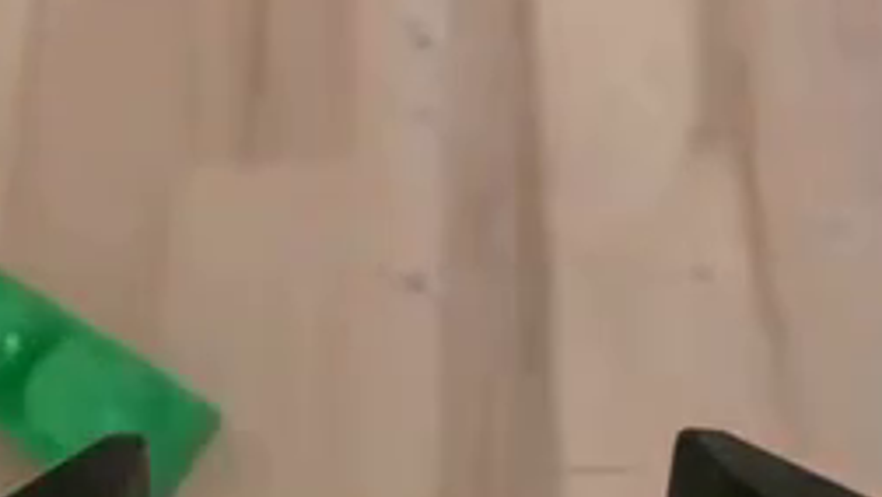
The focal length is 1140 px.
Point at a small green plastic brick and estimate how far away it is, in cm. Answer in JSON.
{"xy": [22, 362], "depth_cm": 24.1}
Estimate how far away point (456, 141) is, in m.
0.27
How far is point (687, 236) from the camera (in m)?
0.25
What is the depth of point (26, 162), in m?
0.30
